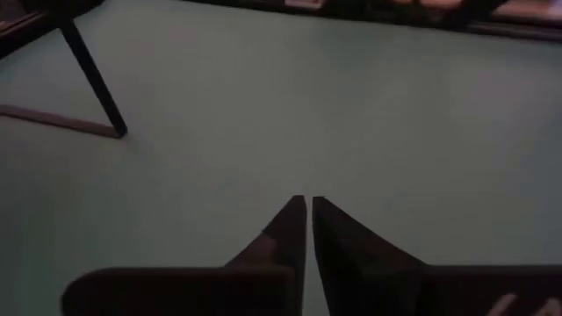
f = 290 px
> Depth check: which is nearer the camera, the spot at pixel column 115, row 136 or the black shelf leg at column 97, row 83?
The black shelf leg at column 97, row 83
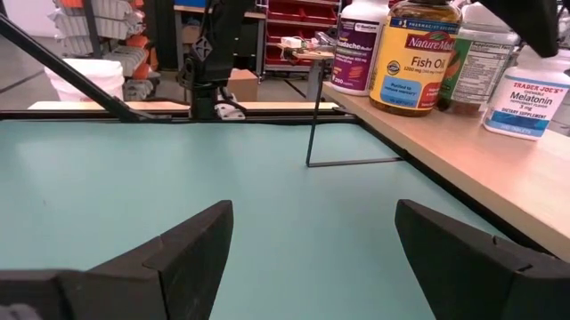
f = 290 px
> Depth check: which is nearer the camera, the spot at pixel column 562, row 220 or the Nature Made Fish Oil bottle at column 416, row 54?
The spot at pixel column 562, row 220
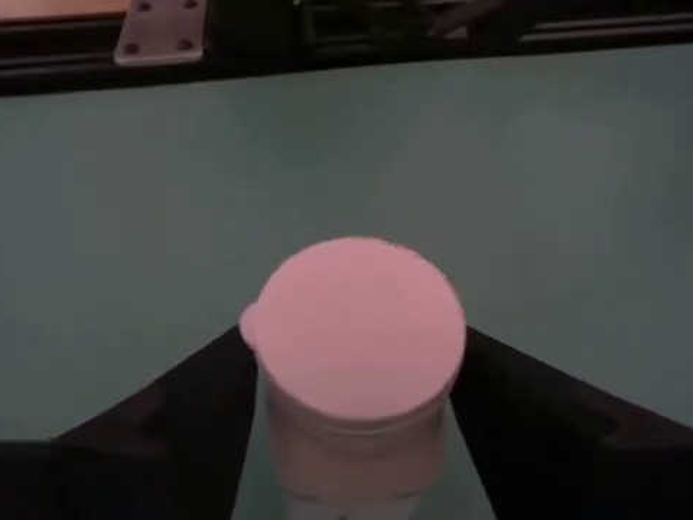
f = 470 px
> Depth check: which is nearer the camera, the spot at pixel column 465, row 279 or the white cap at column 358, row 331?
The white cap at column 358, row 331
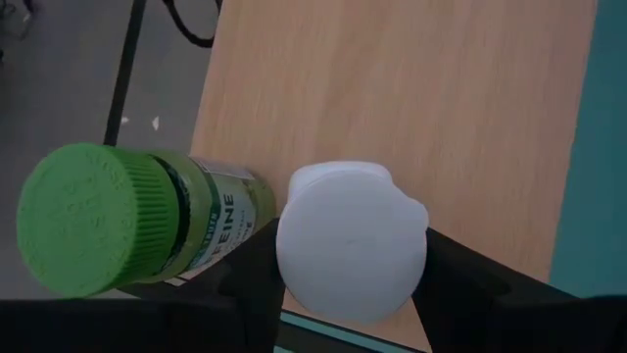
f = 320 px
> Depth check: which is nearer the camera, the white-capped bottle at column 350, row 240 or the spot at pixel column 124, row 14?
The white-capped bottle at column 350, row 240
